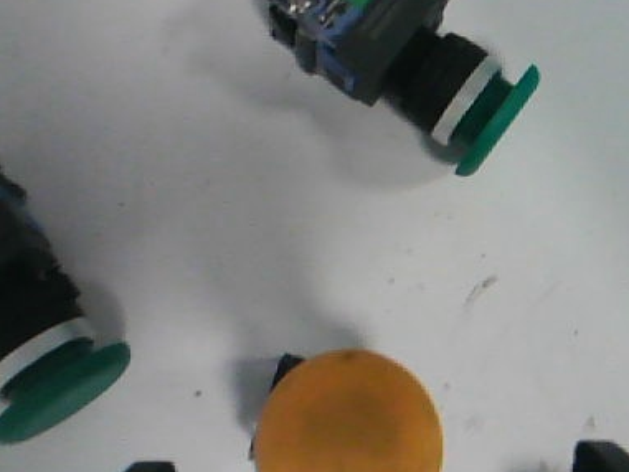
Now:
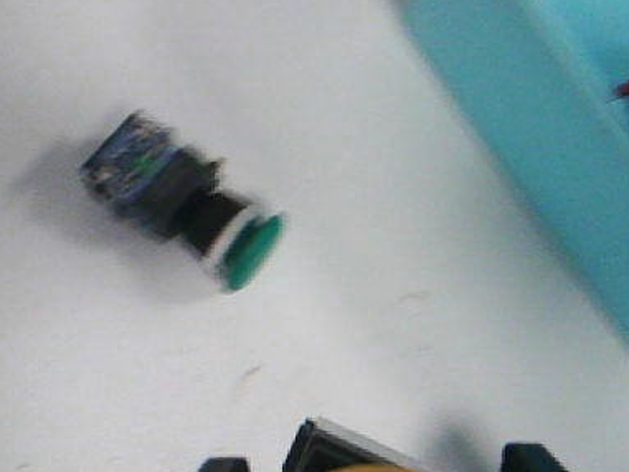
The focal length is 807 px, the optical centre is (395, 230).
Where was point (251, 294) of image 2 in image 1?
[489, 177]
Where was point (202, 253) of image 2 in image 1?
[431, 119]
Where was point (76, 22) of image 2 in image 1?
out of view
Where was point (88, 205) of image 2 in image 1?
[274, 47]
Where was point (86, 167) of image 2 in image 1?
out of view
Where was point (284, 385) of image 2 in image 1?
[531, 303]
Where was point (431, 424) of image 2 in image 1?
out of view
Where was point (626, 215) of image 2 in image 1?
out of view
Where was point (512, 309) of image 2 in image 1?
out of view
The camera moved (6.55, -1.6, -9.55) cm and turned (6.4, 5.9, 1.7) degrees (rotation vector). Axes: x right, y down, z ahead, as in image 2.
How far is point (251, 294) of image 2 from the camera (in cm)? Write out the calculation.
Match in image 1: (489, 177)
Lens distortion: small
With the camera's turn undone = (489, 177) rotated by (-6.4, -5.9, -1.7) degrees = (405, 266)
Parallax in x = 405 − 251 = 154 px
Pixels from centre = 405 − 395 = 10 px
Depth = (focal length × move right − pixels from centre × move ahead) / parallax = (807 × 6.55 − 10 × (-9.55)) / 154 = (5285.85 − (-95.5)) / 154 = 5381.35 / 154 = 34.9 cm
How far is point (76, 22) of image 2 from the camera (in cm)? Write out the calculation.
Match in image 1: out of view, so can't triangulate
Depth ≈ 35.9 cm
